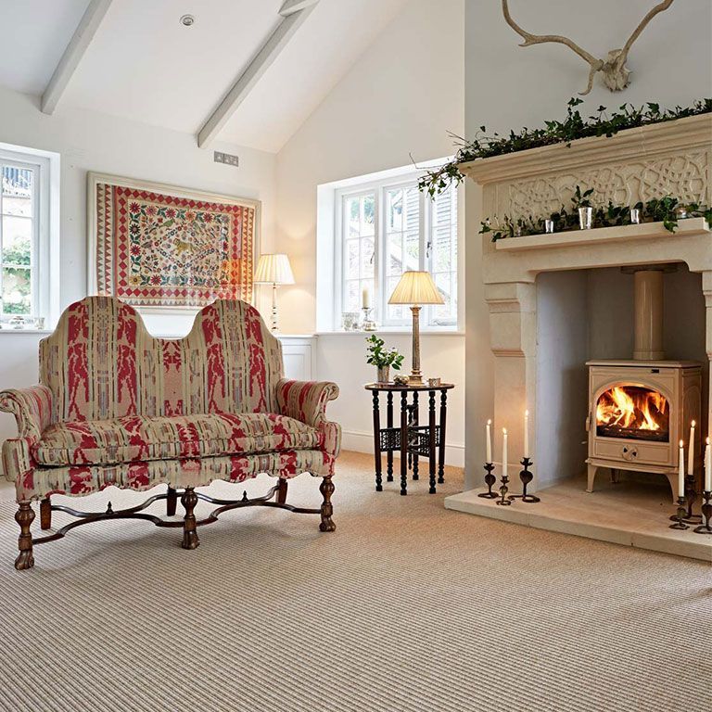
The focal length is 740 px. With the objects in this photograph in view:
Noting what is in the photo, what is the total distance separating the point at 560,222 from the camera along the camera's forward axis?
3.58 meters

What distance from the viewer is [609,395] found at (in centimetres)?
381

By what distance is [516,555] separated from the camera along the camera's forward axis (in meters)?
3.00

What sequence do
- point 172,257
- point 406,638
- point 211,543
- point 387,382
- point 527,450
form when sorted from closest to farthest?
point 406,638 → point 211,543 → point 527,450 → point 387,382 → point 172,257

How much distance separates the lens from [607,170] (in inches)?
135

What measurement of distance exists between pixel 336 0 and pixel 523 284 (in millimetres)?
2679

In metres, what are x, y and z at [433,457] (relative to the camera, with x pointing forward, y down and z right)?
(4.37, 0.60, 0.46)

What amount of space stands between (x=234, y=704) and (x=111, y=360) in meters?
2.09

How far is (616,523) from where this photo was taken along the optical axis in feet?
10.7

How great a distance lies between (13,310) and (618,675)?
4603 mm

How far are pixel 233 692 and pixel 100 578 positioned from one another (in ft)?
3.60

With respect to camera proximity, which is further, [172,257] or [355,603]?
[172,257]

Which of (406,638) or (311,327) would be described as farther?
(311,327)

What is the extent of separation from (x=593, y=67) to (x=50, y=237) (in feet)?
12.4

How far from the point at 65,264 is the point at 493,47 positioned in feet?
10.5

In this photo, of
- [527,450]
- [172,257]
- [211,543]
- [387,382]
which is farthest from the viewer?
[172,257]

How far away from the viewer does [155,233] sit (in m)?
5.68

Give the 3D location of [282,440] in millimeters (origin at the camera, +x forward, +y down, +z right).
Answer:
(3225, 370, -321)

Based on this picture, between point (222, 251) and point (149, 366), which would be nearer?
point (149, 366)

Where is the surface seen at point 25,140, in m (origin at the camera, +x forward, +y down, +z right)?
(5.02, -1.46, -2.24)

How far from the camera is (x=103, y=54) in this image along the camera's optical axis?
4.92 meters

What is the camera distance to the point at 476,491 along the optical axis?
3967mm

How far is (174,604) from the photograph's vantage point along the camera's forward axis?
2463mm
